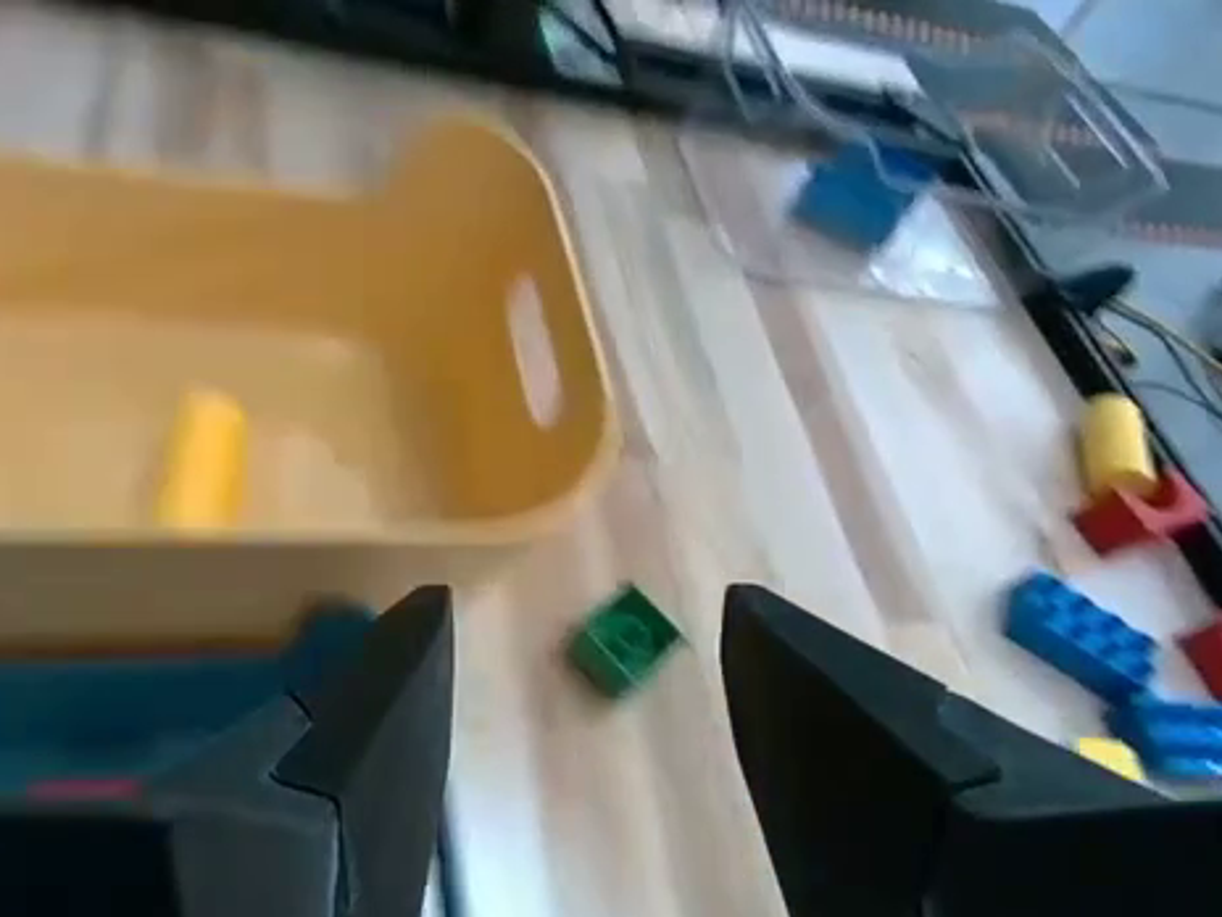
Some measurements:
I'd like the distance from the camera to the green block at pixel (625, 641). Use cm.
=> 32.5
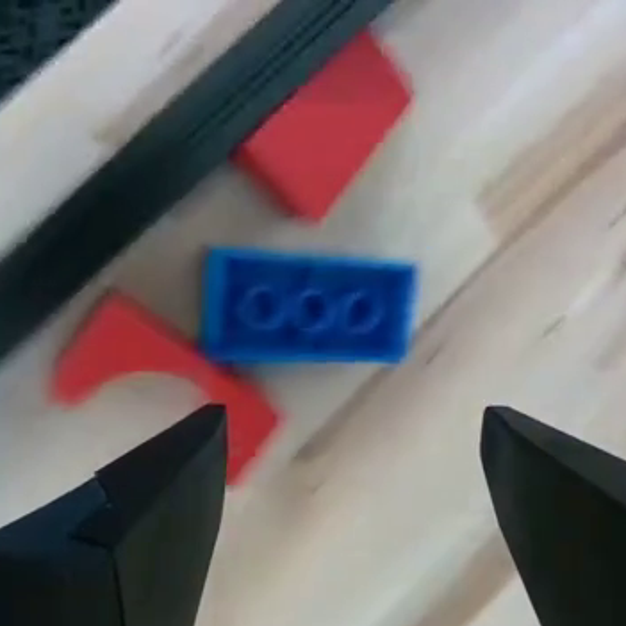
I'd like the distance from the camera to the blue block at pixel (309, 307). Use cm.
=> 17.6
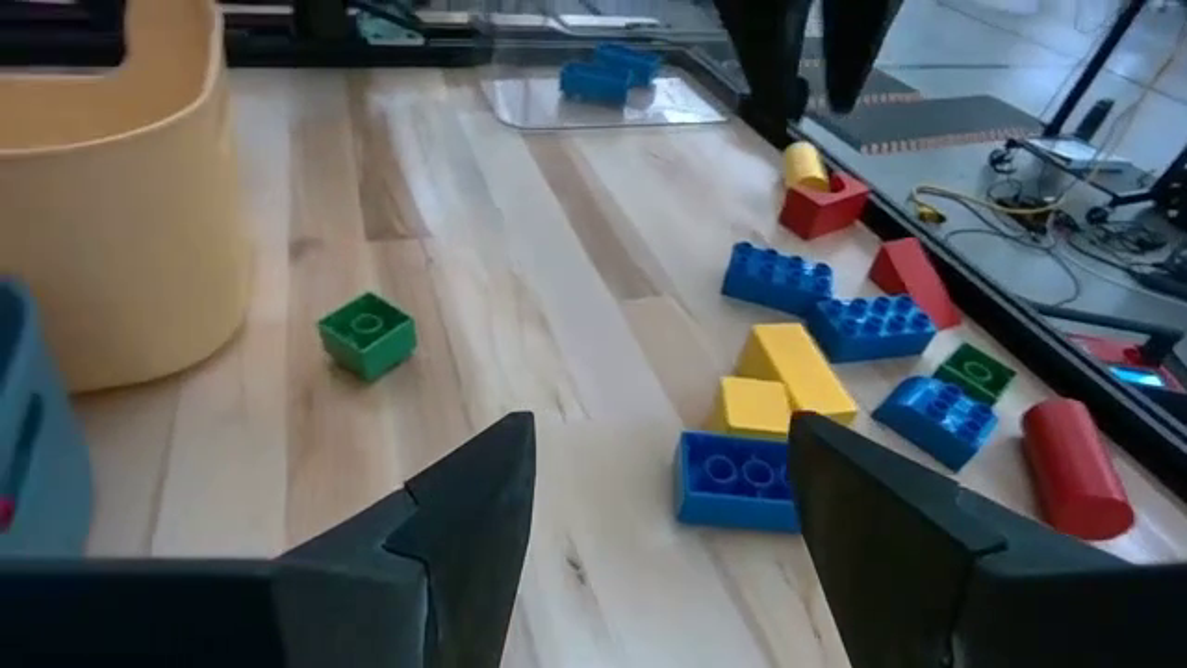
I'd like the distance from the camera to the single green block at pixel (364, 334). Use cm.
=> 27.9
